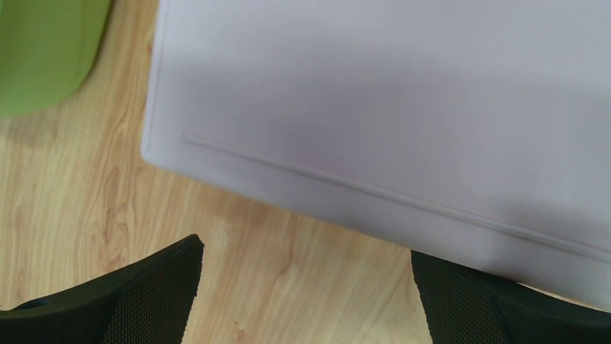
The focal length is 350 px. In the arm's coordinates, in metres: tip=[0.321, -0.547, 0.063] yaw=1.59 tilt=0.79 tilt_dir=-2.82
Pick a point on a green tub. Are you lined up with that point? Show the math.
Green tub: pixel (29, 40)
Going straight down, the gripper lands at: (330, 223)
Gap right in the picture ≈ -0.126 m
Gap up in the picture ≈ 0.086 m
Picture right, in the arm's axes = (cos(yaw), sin(yaw)) = (cos(1.59), sin(1.59)) = (-0.019, 1.000)
Picture up, in the arm's axes = (-sin(yaw), cos(yaw)) = (-1.000, -0.019)
Move = gap right · picture right + gap up · picture up = -0.126 · (-0.019, 1.000) + 0.086 · (-1.000, -0.019) = (-0.084, -0.128) m
Goal = tip + move = (0.321, -0.547) + (-0.084, -0.128) = (0.237, -0.675) m
Distance to move = √((-0.084)² + (-0.128)²) = 0.153 m
Lined up (within 0.02 m)? 0.153 ≥ 0.02, so no
